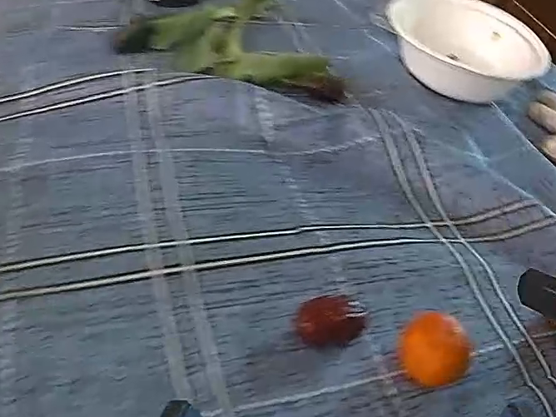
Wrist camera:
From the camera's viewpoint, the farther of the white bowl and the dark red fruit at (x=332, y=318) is the white bowl.
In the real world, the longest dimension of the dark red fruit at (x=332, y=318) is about 3 centimetres.
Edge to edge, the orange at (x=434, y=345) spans 3 centimetres.
